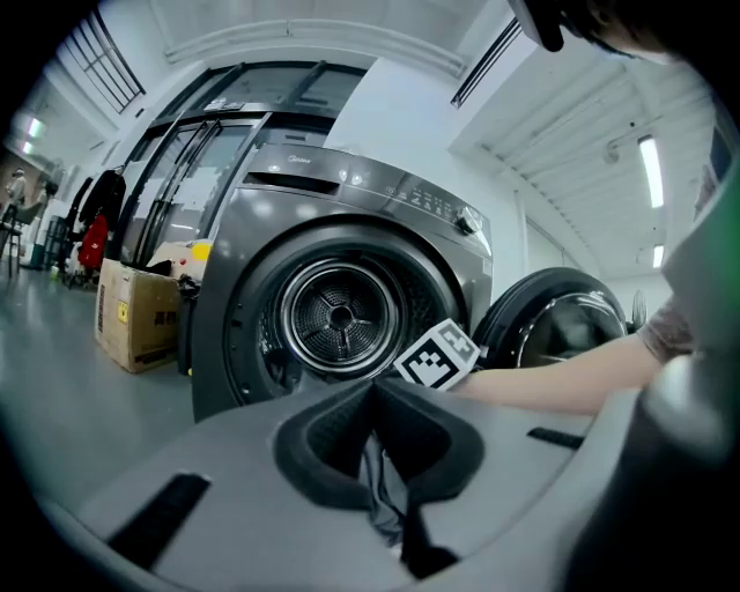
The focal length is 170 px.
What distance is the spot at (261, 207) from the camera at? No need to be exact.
25 centimeters
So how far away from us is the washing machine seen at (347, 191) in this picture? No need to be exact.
29 centimeters
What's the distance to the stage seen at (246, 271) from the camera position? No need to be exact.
I can't tell, because I don't see any stage.
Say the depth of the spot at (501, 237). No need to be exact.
157 centimeters
